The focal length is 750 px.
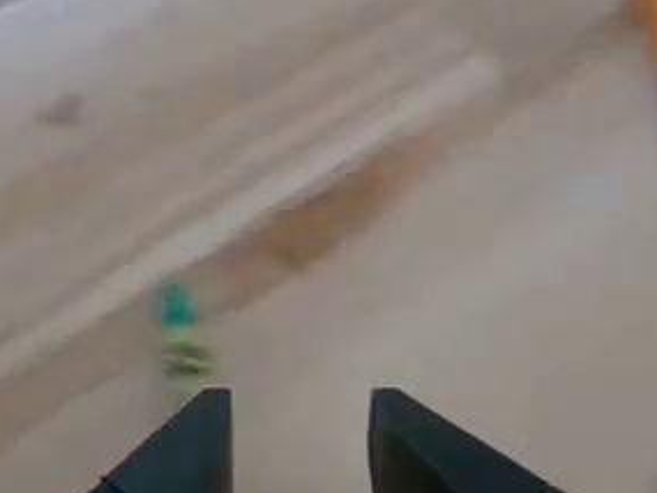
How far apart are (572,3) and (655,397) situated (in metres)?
0.120

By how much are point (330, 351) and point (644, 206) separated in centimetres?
9.4

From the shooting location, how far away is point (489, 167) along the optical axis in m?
0.198

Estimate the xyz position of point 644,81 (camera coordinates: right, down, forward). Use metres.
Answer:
(0.087, -0.046, 0.223)

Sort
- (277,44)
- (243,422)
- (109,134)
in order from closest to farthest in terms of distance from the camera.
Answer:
(243,422) → (109,134) → (277,44)

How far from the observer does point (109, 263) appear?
0.164 metres

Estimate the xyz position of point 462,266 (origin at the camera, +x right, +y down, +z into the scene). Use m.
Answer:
(0.031, 0.005, 0.182)

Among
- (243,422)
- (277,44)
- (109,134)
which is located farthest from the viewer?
(277,44)

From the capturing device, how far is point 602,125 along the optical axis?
8.37 inches

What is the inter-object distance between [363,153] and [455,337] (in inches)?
2.06

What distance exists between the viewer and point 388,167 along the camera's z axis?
0.192 metres

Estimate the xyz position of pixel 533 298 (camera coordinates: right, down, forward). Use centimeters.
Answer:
(4.8, 1.3, 18.2)

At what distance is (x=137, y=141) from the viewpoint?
0.593ft

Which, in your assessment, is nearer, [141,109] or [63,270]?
[63,270]

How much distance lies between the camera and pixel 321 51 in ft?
0.675

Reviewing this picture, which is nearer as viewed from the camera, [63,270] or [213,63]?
[63,270]

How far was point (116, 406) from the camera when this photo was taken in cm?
14.9

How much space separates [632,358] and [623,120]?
0.228 ft

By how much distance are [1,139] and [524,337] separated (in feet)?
0.433

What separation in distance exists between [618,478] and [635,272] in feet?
0.170

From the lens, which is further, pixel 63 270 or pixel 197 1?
pixel 197 1

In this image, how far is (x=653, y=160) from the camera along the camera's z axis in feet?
0.689

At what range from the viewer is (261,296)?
0.551ft
